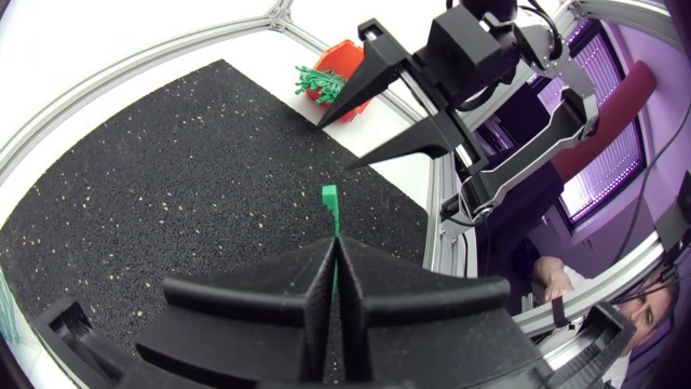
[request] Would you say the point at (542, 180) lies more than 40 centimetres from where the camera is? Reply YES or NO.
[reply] YES
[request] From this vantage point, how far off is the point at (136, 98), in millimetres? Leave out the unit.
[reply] 310
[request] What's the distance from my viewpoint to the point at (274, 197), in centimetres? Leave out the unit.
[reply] 34.9
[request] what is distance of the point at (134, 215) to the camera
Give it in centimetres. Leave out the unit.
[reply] 22.1
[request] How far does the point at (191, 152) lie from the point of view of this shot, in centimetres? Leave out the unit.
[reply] 31.2
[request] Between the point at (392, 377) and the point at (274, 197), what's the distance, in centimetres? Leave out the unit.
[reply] 33.8
